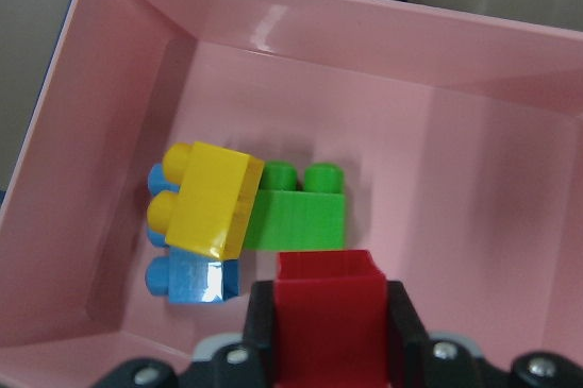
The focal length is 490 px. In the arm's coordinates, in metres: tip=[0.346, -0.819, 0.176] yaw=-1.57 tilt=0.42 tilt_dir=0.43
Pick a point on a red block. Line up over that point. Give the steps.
Red block: pixel (329, 292)
Spot straight below the gripper: (326, 310)
Offset right in the image ≈ 0.004 m
Offset up in the image ≈ 0.007 m
Image right, in the arm's axes = (cos(yaw), sin(yaw)) = (cos(-1.57), sin(-1.57)) = (0.001, -1.000)
Image up, in the arm's axes = (-sin(yaw), cos(yaw)) = (1.000, 0.001)
Move = offset right · image right + offset up · image up = 0.004 · (0.001, -1.000) + 0.007 · (1.000, 0.001) = (0.007, -0.004) m
Goal = tip + move = (0.346, -0.819) + (0.007, -0.004) = (0.353, -0.823) m
Length of the move = √(0.007² + (-0.004)²) = 0.008 m
Lined up already (within 0.02 m)? 0.008 < 0.02, so yes
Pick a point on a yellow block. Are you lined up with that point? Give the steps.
Yellow block: pixel (201, 220)
Spot straight below the gripper: (326, 310)
Offset right in the image ≈ -0.084 m
Offset up in the image ≈ 0.041 m
Image right, in the arm's axes = (cos(yaw), sin(yaw)) = (cos(-1.57), sin(-1.57)) = (0.001, -1.000)
Image up, in the arm's axes = (-sin(yaw), cos(yaw)) = (1.000, 0.001)
Move = offset right · image right + offset up · image up = -0.084 · (0.001, -1.000) + 0.041 · (1.000, 0.001) = (0.041, 0.084) m
Goal = tip + move = (0.346, -0.819) + (0.041, 0.084) = (0.387, -0.735) m
Length of the move = √(0.041² + 0.084²) = 0.093 m
Lined up (within 0.02 m)? 0.093 ≥ 0.02, so no
